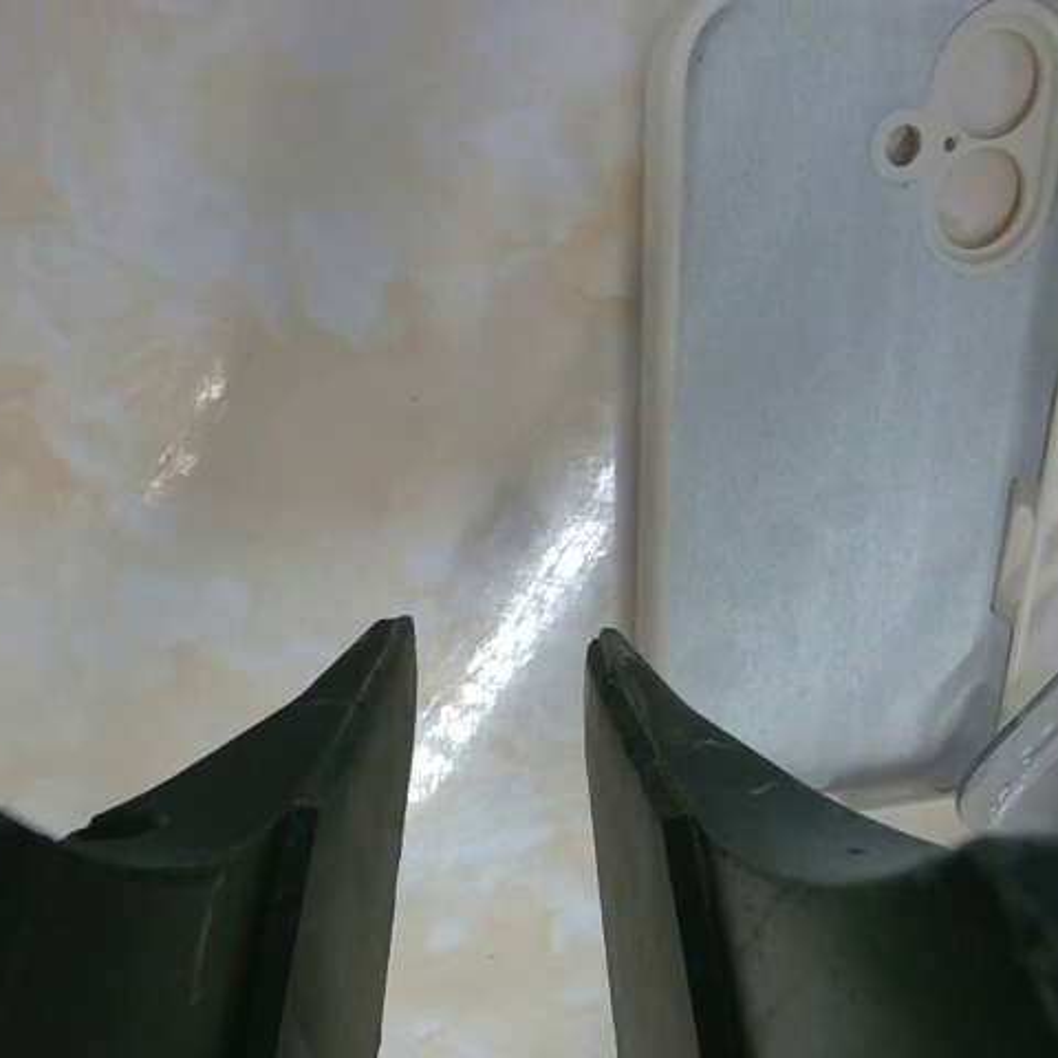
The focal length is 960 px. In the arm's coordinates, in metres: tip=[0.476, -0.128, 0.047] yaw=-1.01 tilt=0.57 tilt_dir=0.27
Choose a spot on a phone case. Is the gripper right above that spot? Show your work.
Phone case: pixel (869, 192)
Going straight down, the gripper lands at: (465, 586)
Offset right in the picture ≈ 0.069 m
Offset up in the picture ≈ 0.069 m
Picture right, in the arm's axes = (cos(yaw), sin(yaw)) = (cos(-1.01), sin(-1.01)) = (0.532, -0.847)
Picture up, in the arm's axes = (-sin(yaw), cos(yaw)) = (0.847, 0.532)
Move = offset right * picture right + offset up * picture up = 0.069 * (0.532, -0.847) + 0.069 * (0.847, 0.532) = (0.095, -0.022) m
Goal = tip + move = (0.476, -0.128) + (0.095, -0.022) = (0.571, -0.150) m
Distance to move = sqrt(0.095^2 + (-0.022)^2) = 0.098 m
Lined up (within 0.02 m)? 0.098 >= 0.02, so no
